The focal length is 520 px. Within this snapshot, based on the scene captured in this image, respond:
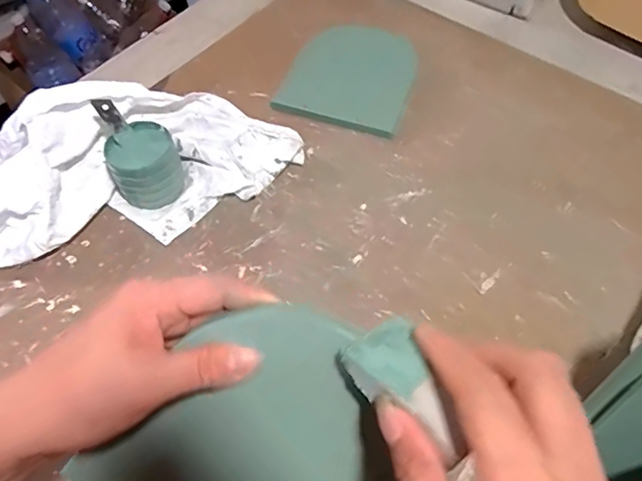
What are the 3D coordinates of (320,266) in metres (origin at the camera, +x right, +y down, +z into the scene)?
(0.000, 0.025, 0.503)

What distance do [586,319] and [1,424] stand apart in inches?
17.76

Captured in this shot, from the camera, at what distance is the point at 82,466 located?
10.95 inches

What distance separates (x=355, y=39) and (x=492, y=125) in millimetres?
202

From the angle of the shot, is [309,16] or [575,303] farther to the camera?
[309,16]

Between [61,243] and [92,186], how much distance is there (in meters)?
0.07

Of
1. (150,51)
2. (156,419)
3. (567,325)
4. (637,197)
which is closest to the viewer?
(156,419)

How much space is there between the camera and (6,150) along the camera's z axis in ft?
1.73

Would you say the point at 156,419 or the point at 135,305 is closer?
the point at 135,305

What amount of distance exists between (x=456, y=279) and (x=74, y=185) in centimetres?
39.1

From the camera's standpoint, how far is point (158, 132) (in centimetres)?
52.0

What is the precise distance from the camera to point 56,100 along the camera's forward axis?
0.51m

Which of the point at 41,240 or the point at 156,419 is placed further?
the point at 41,240

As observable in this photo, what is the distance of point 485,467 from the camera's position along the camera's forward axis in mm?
173

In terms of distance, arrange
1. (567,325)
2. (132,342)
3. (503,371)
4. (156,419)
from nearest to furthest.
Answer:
(503,371), (132,342), (156,419), (567,325)

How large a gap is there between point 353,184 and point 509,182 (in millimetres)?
168

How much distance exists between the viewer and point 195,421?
0.26 m

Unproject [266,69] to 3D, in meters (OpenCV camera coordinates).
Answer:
(-0.070, -0.220, 0.666)

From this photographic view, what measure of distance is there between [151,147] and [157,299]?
0.32 metres

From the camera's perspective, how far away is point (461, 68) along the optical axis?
2.168ft

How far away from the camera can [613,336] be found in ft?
1.51

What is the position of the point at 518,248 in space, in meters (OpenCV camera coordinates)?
(0.195, 0.008, 0.512)

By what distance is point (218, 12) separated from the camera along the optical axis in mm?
743
